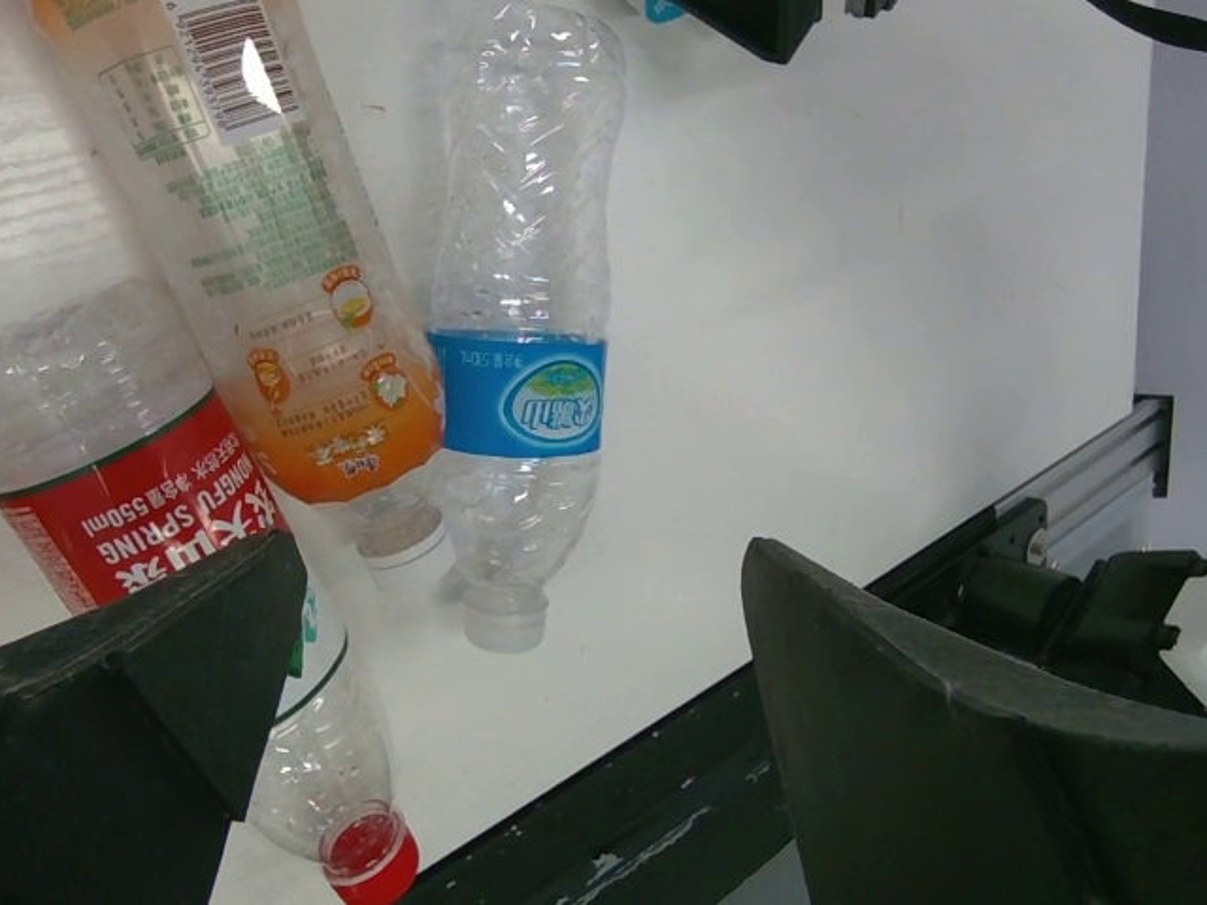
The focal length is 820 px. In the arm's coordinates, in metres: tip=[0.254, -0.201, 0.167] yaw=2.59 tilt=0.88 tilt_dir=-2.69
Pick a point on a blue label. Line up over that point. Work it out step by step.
Blue label: at (525, 387)
Spot straight below the gripper: (331, 463)
Error right in the picture ≈ 0.067 m
Error up in the picture ≈ 0.019 m
Picture right, in the arm's axes = (cos(yaw), sin(yaw)) = (cos(2.59), sin(2.59)) = (-0.852, 0.524)
Picture up, in the arm's axes = (-sin(yaw), cos(yaw)) = (-0.524, -0.852)
Move = error right * picture right + error up * picture up = 0.067 * (-0.852, 0.524) + 0.019 * (-0.524, -0.852) = (-0.067, 0.019) m
Target = tip + move = (0.254, -0.201) + (-0.067, 0.019) = (0.187, -0.182) m
Length of the move = sqrt((-0.067)^2 + 0.019^2) = 0.070 m
Lined up before the move (within 0.02 m)? 0.070 >= 0.02, so no
